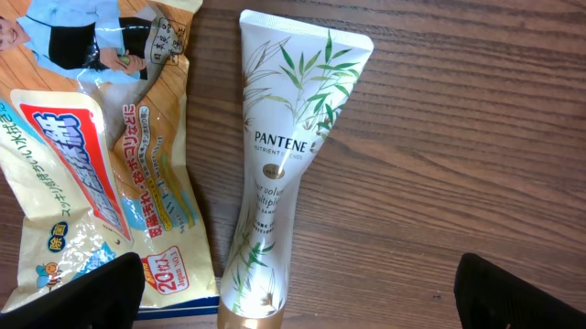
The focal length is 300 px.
Question: Give the sideways, vertical and forward/back distances from the fingertips to the tube.
Answer: 0.2 inches to the right / 2.1 inches up / 4.0 inches forward

Question: Give the sideways, vertical and forward/back distances from the fingertips to the packet located at (x=94, y=64).
Answer: 3.7 inches to the left / 2.1 inches up / 2.9 inches forward

